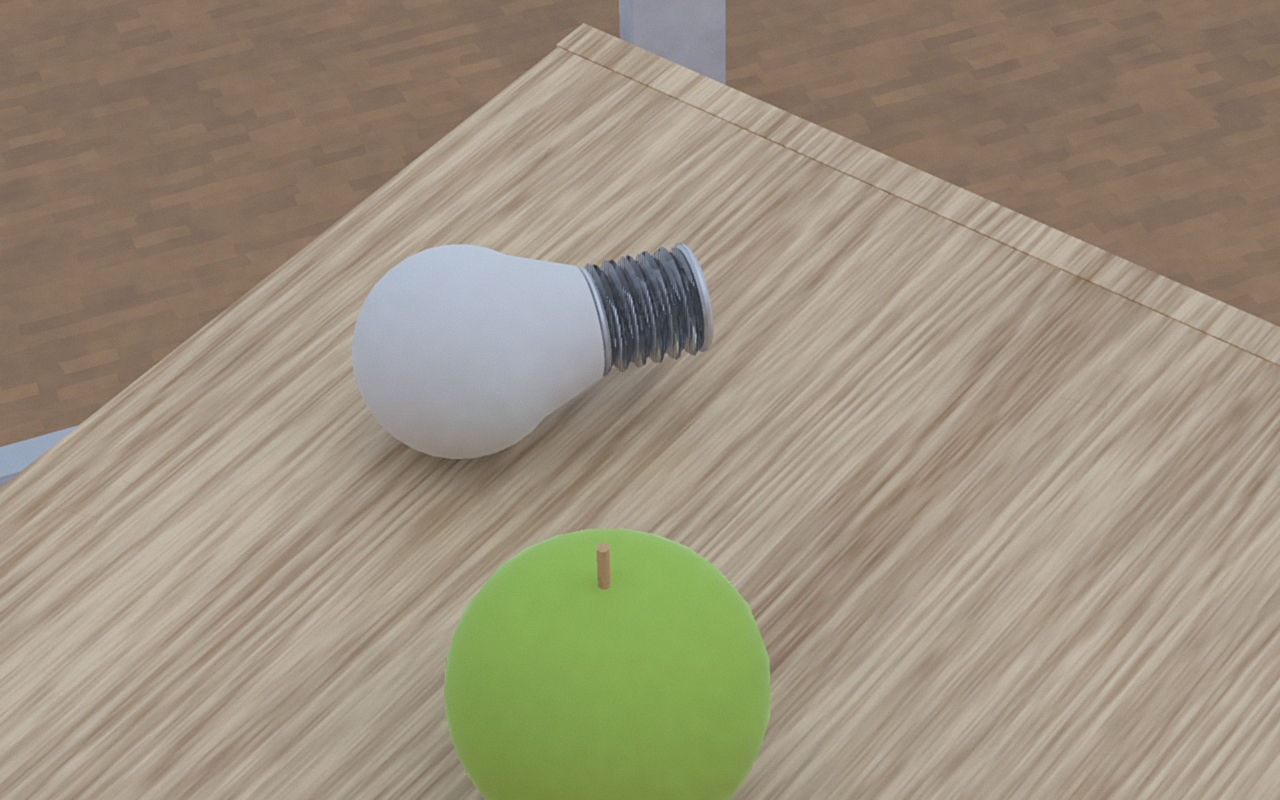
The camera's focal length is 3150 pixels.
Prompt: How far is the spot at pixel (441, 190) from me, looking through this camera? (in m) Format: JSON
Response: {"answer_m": 0.78}

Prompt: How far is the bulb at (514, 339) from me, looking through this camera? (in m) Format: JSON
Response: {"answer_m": 0.68}

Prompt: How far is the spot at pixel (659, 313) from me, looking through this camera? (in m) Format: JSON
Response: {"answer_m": 0.70}

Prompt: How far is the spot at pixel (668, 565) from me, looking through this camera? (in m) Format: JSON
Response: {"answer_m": 0.60}

